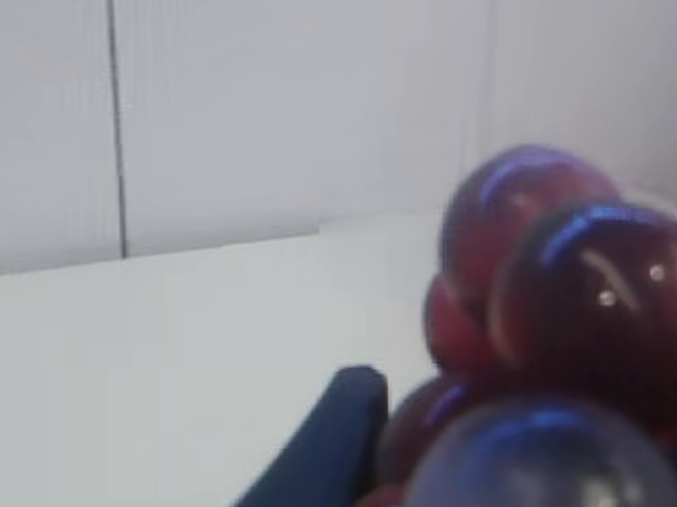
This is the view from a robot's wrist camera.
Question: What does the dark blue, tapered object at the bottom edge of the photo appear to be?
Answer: It appears to be a finger of the gripper.

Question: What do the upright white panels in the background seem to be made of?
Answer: Possibly painted wood or board

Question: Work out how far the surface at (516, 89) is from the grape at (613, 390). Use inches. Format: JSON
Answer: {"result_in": 40.2}

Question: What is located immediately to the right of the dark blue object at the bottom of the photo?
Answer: A cluster of glossy, reddish, round objects

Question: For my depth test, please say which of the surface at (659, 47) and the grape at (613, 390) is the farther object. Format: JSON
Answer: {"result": "surface at (659, 47)"}

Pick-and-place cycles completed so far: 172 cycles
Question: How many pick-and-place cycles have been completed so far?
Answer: 172 cycles

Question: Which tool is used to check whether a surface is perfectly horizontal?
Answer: A spirit level

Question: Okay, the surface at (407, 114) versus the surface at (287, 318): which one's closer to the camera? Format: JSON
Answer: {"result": "surface at (287, 318)"}

